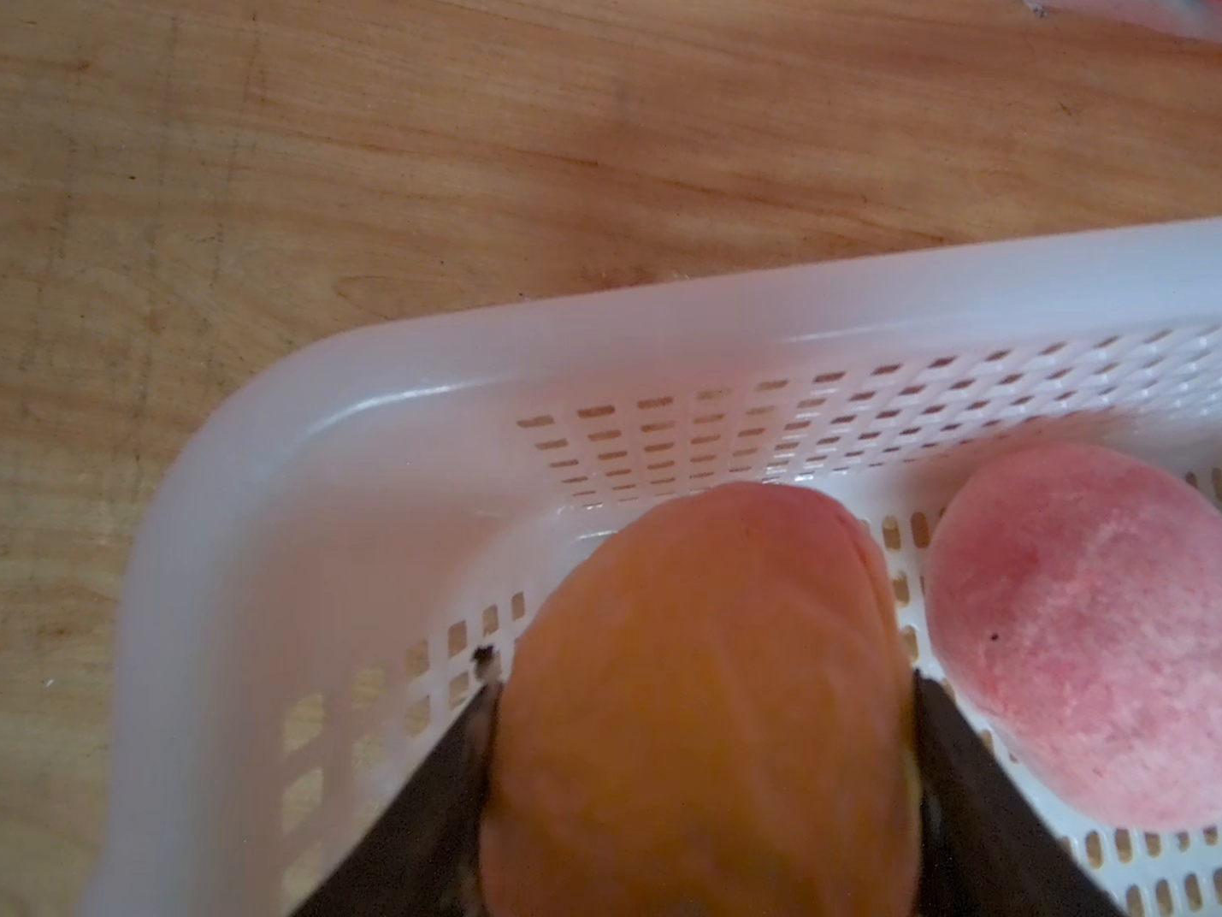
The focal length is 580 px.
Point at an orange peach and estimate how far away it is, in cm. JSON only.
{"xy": [682, 786], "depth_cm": 6.9}
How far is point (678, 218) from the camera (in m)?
0.20
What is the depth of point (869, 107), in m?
0.21
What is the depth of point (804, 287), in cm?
8.8
